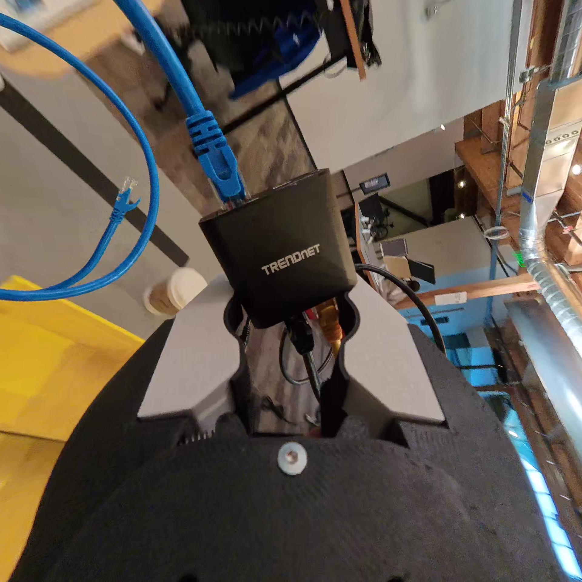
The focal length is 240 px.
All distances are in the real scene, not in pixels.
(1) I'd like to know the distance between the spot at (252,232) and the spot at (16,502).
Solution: The segment joining the spot at (252,232) and the spot at (16,502) has a length of 49.0cm.
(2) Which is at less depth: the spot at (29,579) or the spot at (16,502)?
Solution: Of the spot at (29,579) and the spot at (16,502), the shallower in depth is the spot at (29,579).
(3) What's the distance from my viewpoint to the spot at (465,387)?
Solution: The distance between the lens and the spot at (465,387) is 6.8cm.
